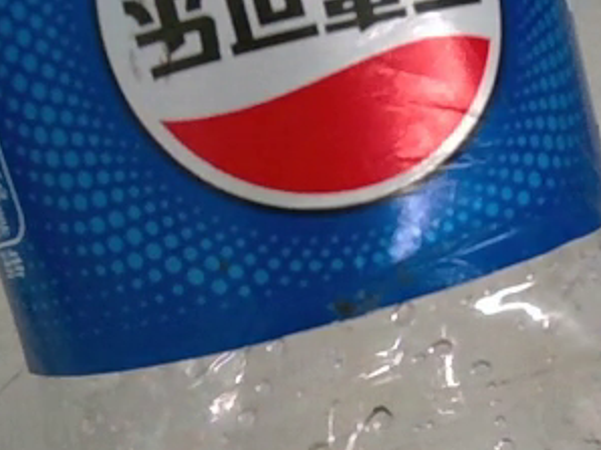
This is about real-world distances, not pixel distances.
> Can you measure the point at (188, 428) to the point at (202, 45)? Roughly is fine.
Around 1 inch.
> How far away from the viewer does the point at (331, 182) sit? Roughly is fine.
Around 2 inches.
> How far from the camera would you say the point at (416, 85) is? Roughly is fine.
Around 2 inches.
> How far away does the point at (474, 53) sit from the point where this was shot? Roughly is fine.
Around 2 inches.
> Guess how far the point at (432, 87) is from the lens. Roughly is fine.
Around 2 inches.
